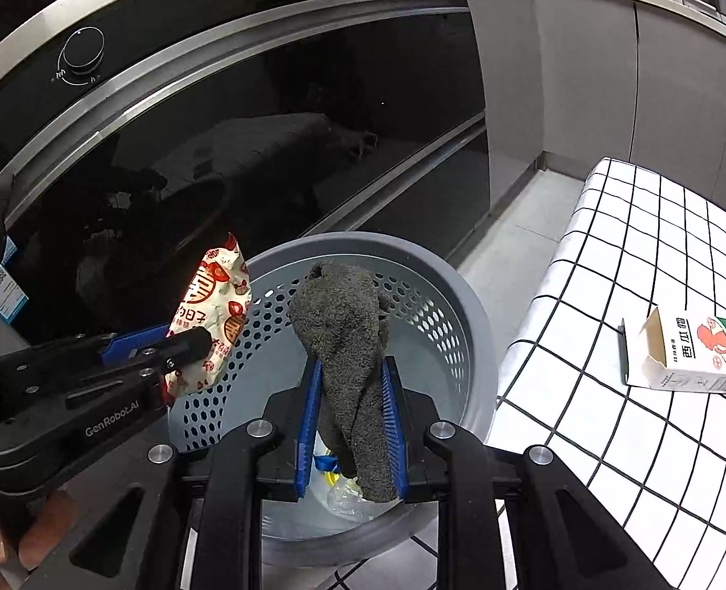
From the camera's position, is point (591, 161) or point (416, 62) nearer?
point (416, 62)

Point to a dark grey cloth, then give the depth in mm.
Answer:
[348,335], 130 mm

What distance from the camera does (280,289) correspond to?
32.0 cm

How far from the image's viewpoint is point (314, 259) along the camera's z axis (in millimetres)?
305

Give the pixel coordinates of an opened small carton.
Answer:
(695, 356)

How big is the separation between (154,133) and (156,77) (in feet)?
0.20

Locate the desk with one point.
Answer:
(637,261)

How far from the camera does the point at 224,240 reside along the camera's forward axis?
0.35m

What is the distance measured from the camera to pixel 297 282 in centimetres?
32.3

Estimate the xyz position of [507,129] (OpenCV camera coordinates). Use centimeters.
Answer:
(40.3, -45.3, 74.1)

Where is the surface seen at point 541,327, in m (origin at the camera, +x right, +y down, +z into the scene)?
(0.126, 0.023, 0.202)

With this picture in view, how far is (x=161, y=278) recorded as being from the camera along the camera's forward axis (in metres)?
0.31

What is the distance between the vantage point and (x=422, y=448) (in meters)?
0.07

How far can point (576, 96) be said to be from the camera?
76.2cm

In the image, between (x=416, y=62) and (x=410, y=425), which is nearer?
(x=410, y=425)

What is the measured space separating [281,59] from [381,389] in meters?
0.36

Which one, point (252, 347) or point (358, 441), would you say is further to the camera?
point (252, 347)

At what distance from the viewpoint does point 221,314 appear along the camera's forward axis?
0.18 metres

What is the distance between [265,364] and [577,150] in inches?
48.03

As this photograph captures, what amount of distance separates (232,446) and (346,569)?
0.423 feet
